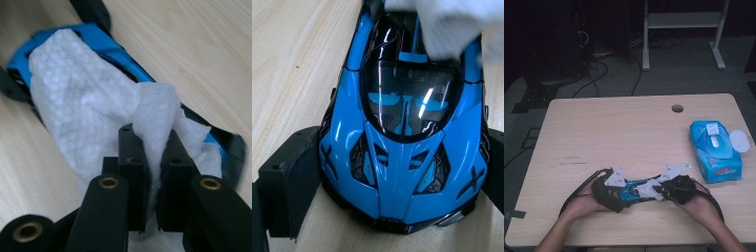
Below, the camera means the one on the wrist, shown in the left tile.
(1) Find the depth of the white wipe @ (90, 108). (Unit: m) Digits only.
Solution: 0.106
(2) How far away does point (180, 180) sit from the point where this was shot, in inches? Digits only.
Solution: 2.9
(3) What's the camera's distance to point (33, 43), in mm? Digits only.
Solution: 153
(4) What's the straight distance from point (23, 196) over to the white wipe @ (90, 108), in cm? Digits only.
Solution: 6.4
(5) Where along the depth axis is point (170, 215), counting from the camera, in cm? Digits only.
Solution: 7.5
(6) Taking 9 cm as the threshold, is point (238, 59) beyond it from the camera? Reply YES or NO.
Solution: YES
